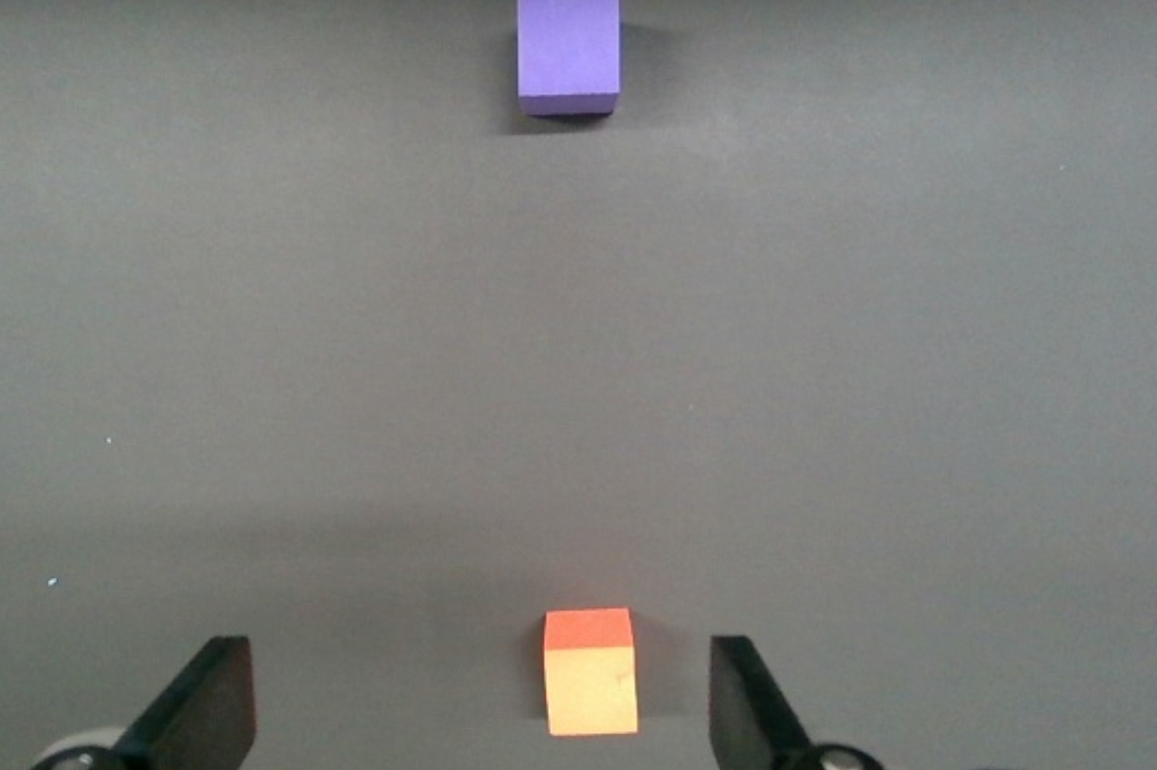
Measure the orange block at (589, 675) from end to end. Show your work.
Actual span ≈ 8.4 cm
Edge pixels: (587, 610), (592, 735)
Apparent span = √((592 − 587)² + (735 − 610)²) = 125 px
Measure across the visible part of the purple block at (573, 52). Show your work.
Actual span ≈ 6.3 cm
Edge pixels: (517, 52), (621, 52)
Apparent span = 621 − 517 = 104 px
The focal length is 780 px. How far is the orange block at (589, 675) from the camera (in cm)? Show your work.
Distance = focal length × actual span ÷ apparent span = 780 × 8.4 ÷ 125 = 52.4 cm
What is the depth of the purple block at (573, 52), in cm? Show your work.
Distance = focal length × actual span ÷ apparent span = 780 × 6.3 ÷ 104 = 47.2 cm
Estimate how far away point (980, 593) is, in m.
0.557
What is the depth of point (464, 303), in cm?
55.3
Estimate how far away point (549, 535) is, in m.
0.572
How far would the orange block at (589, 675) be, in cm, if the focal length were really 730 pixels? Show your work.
Distance = focal length × actual span ÷ apparent span = 730 × 8.4 ÷ 125 = 49.1 cm
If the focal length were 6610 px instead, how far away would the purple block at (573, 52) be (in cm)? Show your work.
Distance = focal length × actual span ÷ apparent span = 6610 × 6.3 ÷ 104 = 400.4 cm
